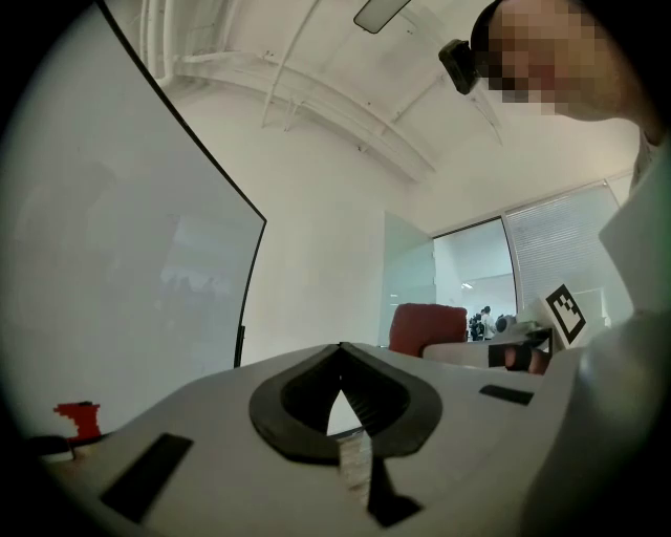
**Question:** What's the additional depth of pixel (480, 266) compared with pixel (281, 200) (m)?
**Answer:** 1.36 m.

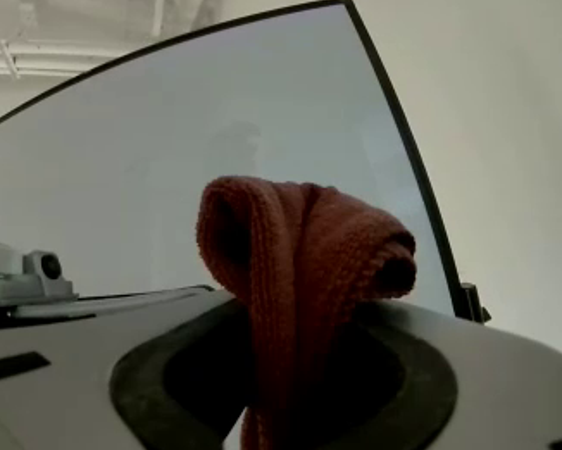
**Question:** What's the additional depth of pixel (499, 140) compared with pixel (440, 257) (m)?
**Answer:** 0.15 m.

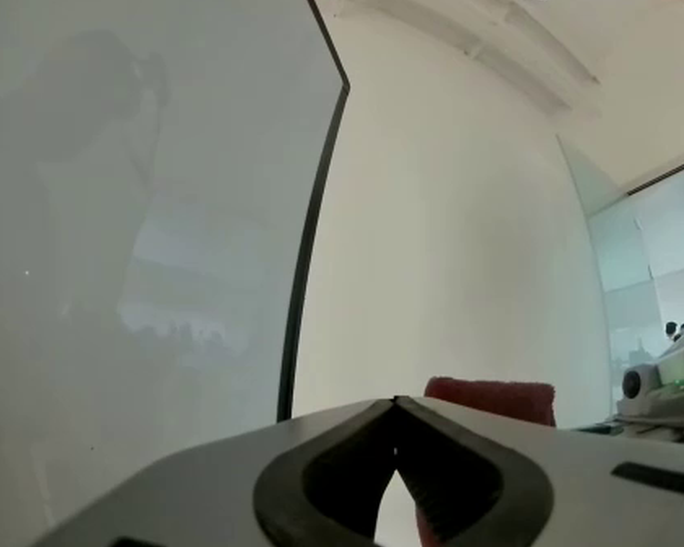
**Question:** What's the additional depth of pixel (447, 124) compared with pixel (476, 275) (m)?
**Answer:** 0.22 m.

